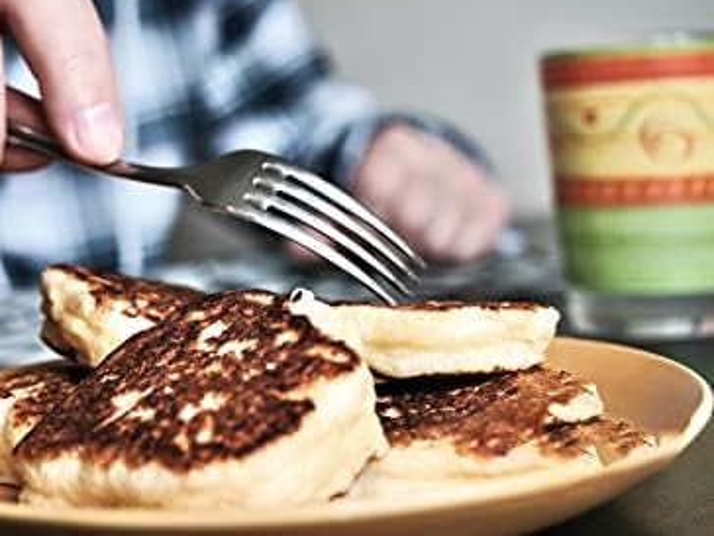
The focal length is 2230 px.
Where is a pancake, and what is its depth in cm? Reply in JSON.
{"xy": [208, 417], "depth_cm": 47.0}
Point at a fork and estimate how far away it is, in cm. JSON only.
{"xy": [277, 207], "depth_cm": 60.1}
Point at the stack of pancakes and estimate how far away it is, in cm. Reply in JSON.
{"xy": [279, 395], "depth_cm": 47.2}
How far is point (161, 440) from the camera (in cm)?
46.4
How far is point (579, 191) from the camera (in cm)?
71.3
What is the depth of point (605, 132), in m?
0.696
